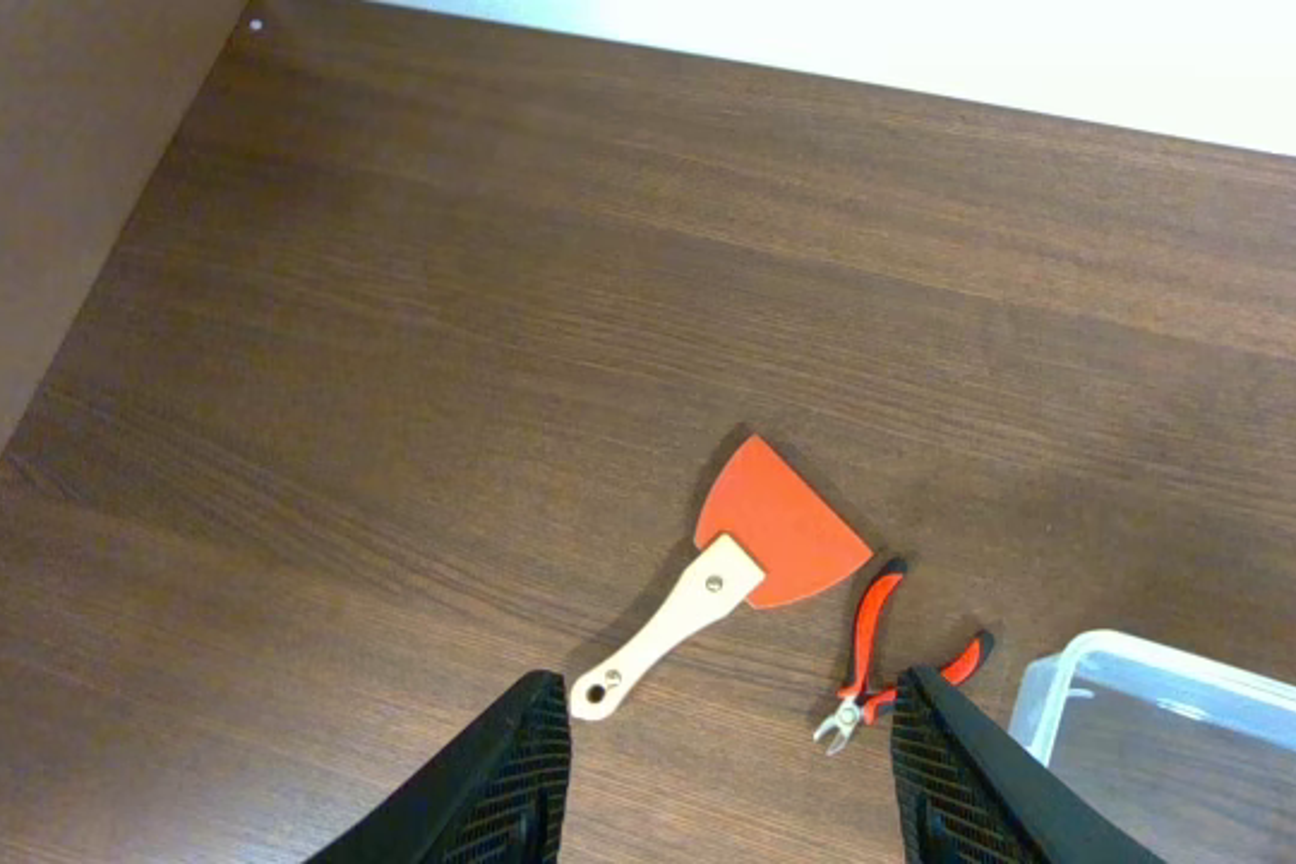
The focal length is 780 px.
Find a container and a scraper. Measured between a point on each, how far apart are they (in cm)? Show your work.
Container: at (1227, 764), depth ≈ 41.1 cm
Scraper: at (778, 548), depth ≈ 45.1 cm
Gap across the image ≈ 26.2 cm
Depth gap = 45.1 - 41.1 = 4.0 cm
Total distance = sqrt(gap across the image^2 + depth gap^2) = sqrt(26.2^2 + 4.0^2) = 26.5 cm
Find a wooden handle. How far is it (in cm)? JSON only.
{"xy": [721, 577], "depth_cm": 44.4}
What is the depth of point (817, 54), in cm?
54.7
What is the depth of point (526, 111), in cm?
56.8
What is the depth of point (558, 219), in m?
0.539
